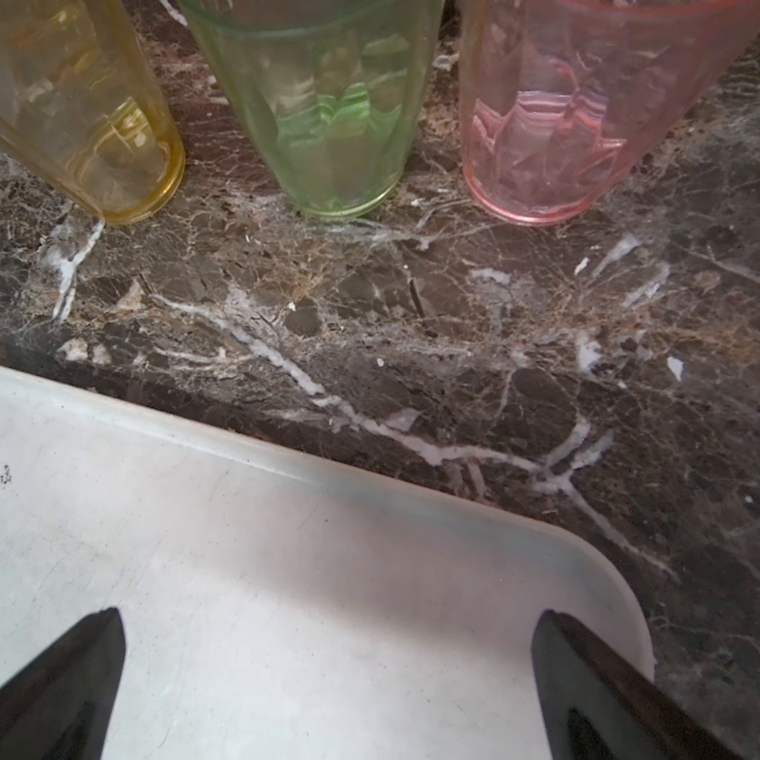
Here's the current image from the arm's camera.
**Question:** How far would the fingers have to move in a straight line to touch the tall green tumbler seen at (x=323, y=67)?
**Answer:** 5.3 in

